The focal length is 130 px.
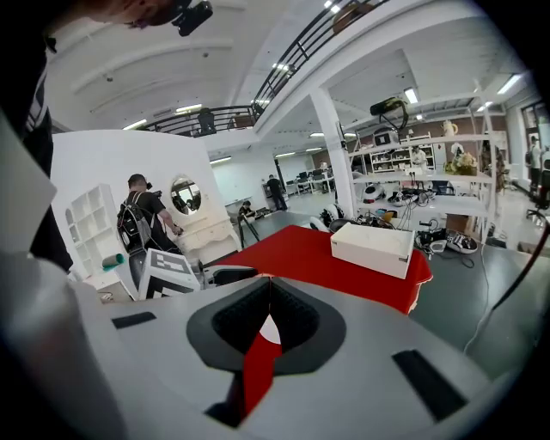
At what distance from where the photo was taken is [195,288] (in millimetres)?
130

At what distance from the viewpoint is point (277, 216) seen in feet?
13.261

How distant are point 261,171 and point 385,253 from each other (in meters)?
5.025

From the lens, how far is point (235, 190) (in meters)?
4.604

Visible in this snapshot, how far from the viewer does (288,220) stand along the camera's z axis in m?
3.380

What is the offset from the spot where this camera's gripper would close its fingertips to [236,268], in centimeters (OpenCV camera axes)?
(-6.7, 5.5, 14.0)

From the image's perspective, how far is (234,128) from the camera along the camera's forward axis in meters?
3.578

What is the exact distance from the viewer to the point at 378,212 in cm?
221.8

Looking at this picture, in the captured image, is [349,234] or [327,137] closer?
[349,234]

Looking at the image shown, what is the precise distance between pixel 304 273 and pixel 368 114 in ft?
18.011

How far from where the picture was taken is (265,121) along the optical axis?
9.805ft

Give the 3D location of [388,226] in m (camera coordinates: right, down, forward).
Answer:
(1.592, 0.158, 1.463)

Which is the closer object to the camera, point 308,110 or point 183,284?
point 183,284

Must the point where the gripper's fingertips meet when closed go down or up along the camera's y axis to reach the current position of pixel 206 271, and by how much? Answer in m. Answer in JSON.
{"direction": "down", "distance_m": 0.055}

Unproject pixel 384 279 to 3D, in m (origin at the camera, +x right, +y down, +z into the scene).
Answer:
(0.301, 0.175, 0.267)

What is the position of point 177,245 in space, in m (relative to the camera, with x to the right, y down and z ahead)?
(-1.275, 0.402, 1.475)

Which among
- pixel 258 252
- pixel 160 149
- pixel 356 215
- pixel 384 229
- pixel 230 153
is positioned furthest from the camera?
pixel 230 153

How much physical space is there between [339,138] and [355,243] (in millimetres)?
2018

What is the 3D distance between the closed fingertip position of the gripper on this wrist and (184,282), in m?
0.102

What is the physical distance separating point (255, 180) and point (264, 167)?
638 millimetres

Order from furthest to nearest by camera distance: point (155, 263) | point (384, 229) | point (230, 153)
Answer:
point (230, 153) → point (384, 229) → point (155, 263)

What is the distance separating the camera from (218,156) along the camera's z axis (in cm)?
421.8

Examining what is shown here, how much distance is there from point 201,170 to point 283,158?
4414mm

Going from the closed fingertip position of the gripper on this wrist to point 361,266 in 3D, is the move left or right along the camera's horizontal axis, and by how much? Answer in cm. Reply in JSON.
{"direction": "right", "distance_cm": 28.2}

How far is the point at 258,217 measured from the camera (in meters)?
4.185

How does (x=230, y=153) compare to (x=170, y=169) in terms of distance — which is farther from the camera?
(x=230, y=153)

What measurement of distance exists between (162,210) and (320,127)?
17.490ft
